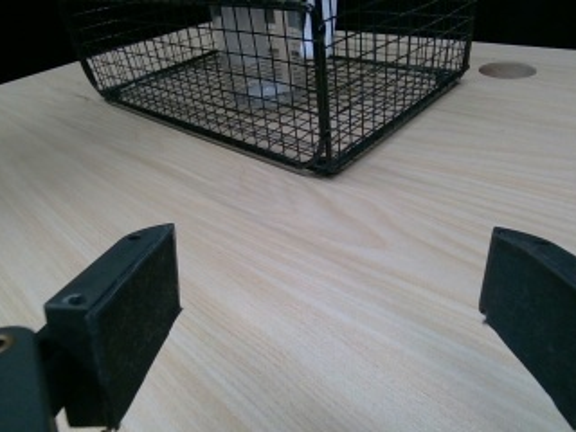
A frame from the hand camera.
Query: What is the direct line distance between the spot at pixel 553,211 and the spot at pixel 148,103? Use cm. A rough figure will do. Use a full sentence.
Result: Between the spot at pixel 553,211 and the spot at pixel 148,103, the distance is 36 cm.
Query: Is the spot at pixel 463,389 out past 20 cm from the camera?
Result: no
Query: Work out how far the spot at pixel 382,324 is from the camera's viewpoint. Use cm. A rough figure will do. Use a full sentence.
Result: The picture puts the spot at pixel 382,324 at a depth of 16 cm.
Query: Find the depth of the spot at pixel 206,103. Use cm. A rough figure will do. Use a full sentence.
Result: The spot at pixel 206,103 lies at roughly 38 cm from the camera.
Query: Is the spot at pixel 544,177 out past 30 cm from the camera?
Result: no
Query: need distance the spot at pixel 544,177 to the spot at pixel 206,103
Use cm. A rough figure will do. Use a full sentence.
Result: The distance from the spot at pixel 544,177 to the spot at pixel 206,103 is 29 cm.
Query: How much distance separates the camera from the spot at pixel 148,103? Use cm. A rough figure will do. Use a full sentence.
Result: The spot at pixel 148,103 appears at a camera distance of 40 cm.
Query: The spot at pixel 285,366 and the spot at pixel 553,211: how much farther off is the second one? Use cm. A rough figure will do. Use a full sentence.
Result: The difference in camera distance, the spot at pixel 553,211 minus the spot at pixel 285,366, is 5 cm.
